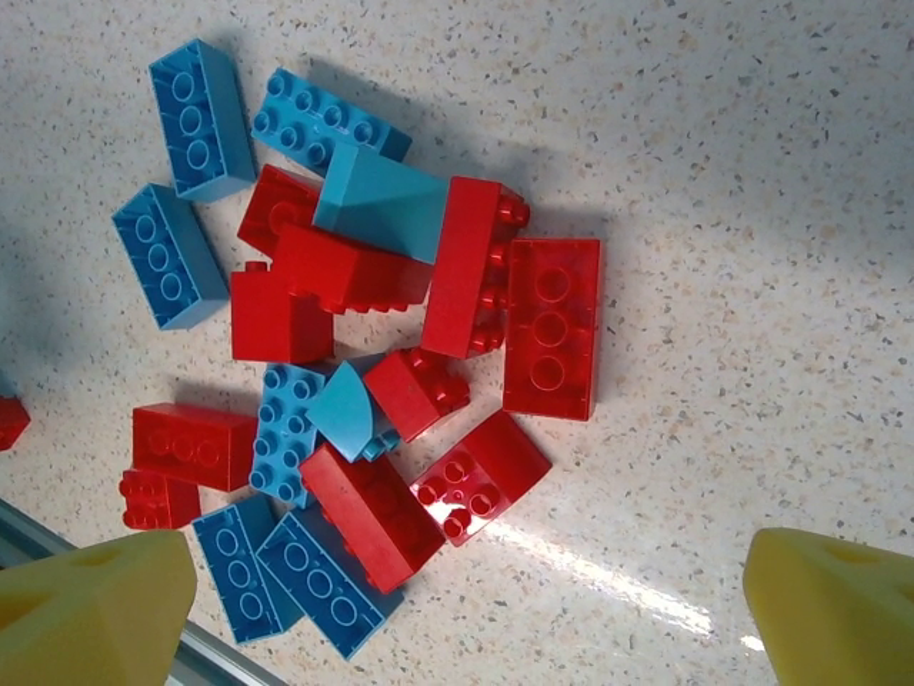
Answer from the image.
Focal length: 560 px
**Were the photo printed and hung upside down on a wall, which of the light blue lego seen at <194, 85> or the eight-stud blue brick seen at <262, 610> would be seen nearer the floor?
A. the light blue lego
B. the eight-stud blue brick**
A.

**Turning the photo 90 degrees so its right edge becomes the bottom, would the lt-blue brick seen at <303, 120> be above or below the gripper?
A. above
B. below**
A.

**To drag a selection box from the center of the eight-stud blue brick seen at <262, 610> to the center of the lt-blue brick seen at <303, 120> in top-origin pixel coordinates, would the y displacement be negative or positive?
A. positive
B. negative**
B.

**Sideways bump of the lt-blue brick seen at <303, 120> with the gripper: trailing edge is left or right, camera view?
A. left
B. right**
B.

